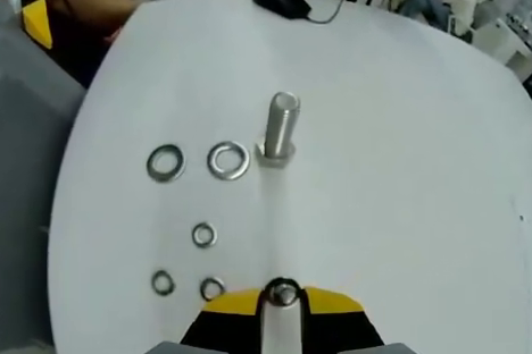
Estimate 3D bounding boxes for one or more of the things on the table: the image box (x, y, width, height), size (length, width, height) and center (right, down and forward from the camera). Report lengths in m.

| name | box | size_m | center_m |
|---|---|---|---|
| silver metal bolt | [257, 92, 43, 76] | [0.029, 0.020, 0.067] | [0.009, -0.031, 0.176] |

